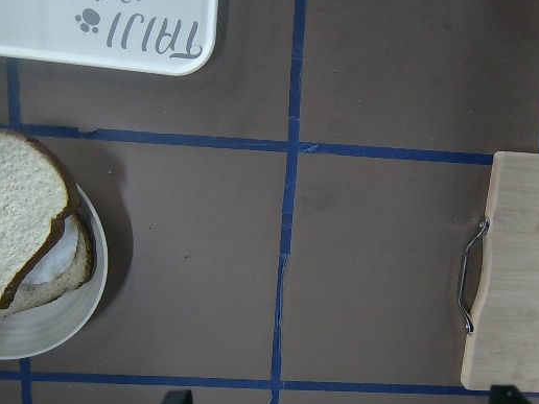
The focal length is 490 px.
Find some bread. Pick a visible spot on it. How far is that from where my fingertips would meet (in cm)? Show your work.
Where the fingertips would meet: at (337, 398), depth ≈ 16.0 cm
Bread: at (22, 196), depth ≈ 39.7 cm
Forward = object depth - fingertip depth = 39.7 - 16.0 = 23.7 cm
Right of the fingertips ≈ -24.0 cm
Down from the fingertips ≈ -8.0 cm
Straight-line distance = sqrt(forward^2 + right^2 + down^2) = sqrt(23.7^2 + (-24.0)^2 + (-8.0)^2) = 34.7 cm
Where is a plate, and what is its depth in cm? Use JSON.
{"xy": [26, 333], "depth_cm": 45.1}
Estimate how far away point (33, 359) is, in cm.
47.2
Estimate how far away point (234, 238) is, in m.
0.458
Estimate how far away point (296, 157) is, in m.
0.446
